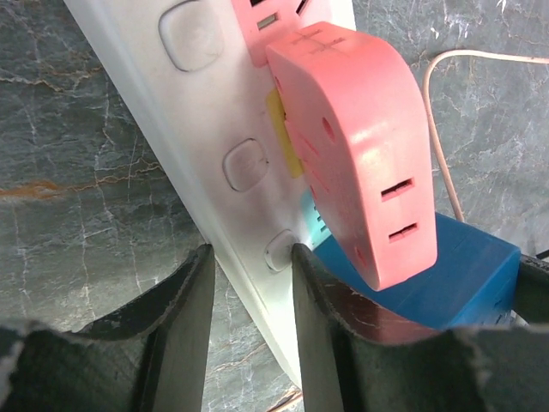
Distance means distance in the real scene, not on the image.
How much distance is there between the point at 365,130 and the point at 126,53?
0.06 meters

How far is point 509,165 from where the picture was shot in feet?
1.14

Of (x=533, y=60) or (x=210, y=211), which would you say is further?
(x=533, y=60)

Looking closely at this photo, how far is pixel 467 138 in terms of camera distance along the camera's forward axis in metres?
0.28

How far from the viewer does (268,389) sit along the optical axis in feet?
0.76

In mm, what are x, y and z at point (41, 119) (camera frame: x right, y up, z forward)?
(-68, 25, 104)

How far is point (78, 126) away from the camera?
111 mm

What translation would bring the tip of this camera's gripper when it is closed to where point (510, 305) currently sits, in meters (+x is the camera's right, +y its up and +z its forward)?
(0.107, -0.022, 0.008)

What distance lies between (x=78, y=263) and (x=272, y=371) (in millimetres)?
146

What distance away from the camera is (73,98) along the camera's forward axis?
0.351ft

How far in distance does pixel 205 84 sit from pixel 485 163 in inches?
11.20

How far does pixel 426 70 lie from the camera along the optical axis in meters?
0.21

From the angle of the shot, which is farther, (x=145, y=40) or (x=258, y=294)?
(x=258, y=294)

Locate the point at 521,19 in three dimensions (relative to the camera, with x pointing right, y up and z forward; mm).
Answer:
(170, 129, 263)

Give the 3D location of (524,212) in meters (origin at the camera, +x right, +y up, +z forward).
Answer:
(0.282, -0.007, 0.430)

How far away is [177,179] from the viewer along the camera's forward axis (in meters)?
0.12

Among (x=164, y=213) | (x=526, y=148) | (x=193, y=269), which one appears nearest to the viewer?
(x=193, y=269)

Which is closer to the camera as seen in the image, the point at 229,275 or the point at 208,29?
the point at 208,29

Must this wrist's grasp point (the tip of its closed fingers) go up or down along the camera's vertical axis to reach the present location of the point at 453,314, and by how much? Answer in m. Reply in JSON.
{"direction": "down", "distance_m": 0.018}

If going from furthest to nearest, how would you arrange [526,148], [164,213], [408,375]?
[526,148], [164,213], [408,375]

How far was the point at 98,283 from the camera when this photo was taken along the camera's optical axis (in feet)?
0.44

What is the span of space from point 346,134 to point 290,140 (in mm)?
55

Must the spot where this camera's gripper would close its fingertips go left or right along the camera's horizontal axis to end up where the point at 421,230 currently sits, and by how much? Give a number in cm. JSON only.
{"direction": "right", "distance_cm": 4.5}

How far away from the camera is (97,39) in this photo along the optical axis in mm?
94

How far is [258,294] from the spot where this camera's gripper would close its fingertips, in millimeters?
17

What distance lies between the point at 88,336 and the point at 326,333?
4.6cm

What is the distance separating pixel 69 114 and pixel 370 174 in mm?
89
